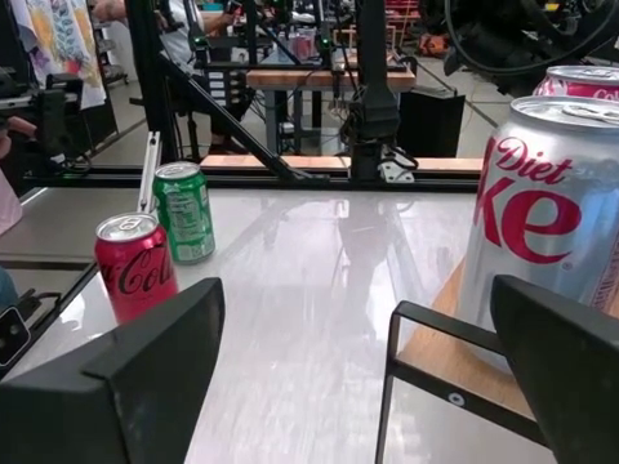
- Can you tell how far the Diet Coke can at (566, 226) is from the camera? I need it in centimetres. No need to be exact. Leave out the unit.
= 15
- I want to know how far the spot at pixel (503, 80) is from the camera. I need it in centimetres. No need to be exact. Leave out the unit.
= 44
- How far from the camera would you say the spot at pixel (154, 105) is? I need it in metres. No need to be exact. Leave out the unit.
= 0.76
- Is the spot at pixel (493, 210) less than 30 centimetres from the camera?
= Yes.
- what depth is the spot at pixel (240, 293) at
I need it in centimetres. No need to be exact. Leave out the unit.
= 53
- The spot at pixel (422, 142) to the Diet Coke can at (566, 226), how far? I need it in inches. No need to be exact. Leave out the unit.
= 117
